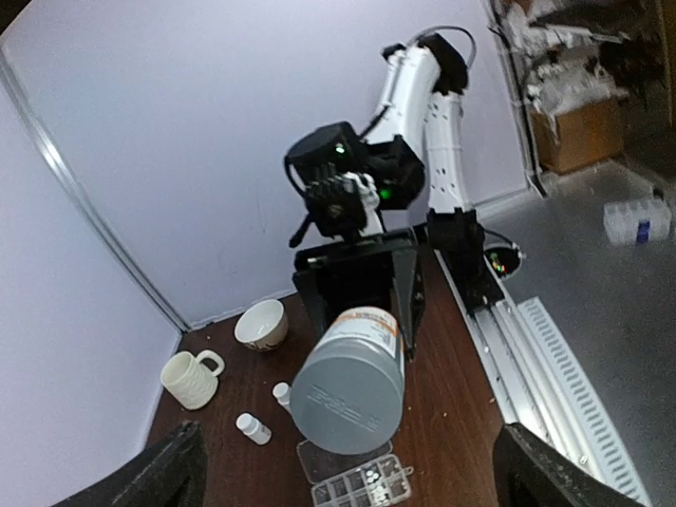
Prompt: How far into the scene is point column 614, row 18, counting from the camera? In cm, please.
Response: 40.1 cm

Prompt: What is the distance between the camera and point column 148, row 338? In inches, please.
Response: 32.5 in

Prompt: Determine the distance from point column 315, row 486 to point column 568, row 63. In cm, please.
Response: 97.7 cm

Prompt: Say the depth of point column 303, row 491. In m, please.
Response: 0.438 m

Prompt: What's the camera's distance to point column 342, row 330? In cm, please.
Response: 17.6 cm

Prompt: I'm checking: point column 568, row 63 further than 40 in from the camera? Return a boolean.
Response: false

